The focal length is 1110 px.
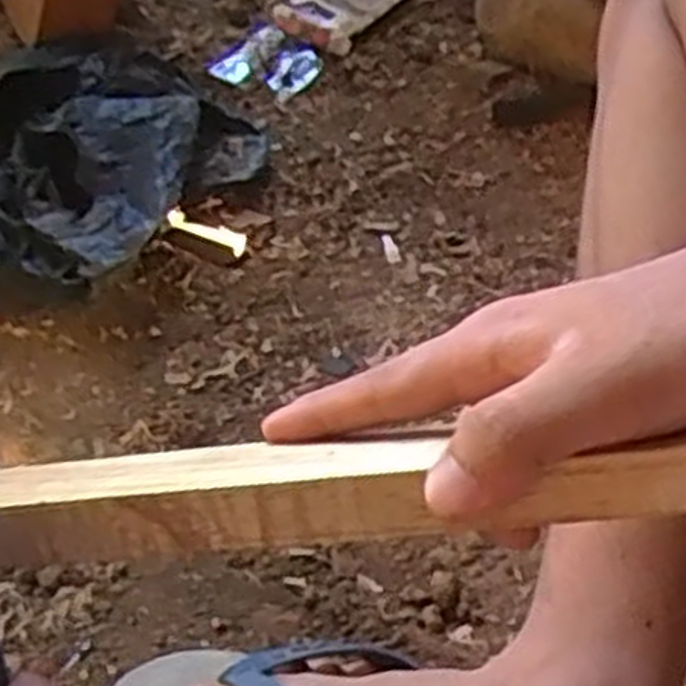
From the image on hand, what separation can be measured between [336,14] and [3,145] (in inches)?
12.02

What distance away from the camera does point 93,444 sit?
0.67 meters

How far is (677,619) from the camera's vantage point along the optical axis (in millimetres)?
432

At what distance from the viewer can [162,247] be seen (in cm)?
76.7

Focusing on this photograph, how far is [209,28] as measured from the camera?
0.94 metres

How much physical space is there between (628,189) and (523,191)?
354mm

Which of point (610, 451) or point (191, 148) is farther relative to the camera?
point (191, 148)

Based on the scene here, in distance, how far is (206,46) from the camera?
92.7 centimetres

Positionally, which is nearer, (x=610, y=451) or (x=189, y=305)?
(x=610, y=451)

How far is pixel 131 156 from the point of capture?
76.7 centimetres

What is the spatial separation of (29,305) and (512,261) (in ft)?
1.06

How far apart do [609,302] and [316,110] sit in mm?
605

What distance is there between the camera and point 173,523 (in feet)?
0.99

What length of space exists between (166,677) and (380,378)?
0.27 m

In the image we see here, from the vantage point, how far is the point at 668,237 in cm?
43.1

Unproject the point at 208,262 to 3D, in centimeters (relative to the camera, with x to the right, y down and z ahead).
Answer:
(-9.2, -5.4, 75.8)

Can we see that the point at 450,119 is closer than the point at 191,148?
No

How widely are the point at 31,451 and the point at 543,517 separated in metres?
0.45

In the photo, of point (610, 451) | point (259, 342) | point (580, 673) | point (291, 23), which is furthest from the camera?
point (291, 23)

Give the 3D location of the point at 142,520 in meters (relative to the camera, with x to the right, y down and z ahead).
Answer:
(-0.055, 0.049, 0.303)

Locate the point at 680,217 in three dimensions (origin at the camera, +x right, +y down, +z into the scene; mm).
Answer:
(130, -48, 428)

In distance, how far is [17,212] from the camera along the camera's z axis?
2.429ft

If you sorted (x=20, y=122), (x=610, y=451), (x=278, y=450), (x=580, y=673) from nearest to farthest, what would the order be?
(x=610, y=451)
(x=278, y=450)
(x=580, y=673)
(x=20, y=122)
